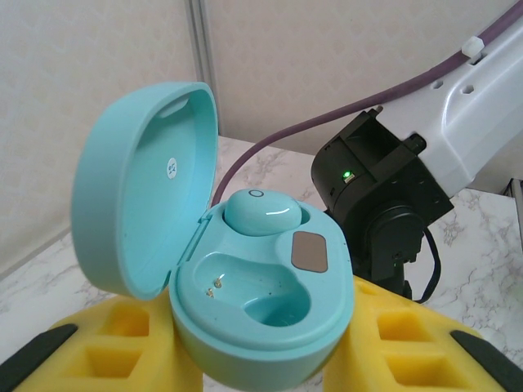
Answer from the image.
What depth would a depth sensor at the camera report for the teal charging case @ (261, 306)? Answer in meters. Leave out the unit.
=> 0.068
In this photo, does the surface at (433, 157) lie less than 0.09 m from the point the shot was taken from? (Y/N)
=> N
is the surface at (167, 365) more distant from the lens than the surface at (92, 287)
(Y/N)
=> N
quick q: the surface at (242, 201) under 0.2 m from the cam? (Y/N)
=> Y
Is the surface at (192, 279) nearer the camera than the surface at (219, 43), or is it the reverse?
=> surface at (192, 279)
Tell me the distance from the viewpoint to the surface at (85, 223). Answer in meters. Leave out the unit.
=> 0.046
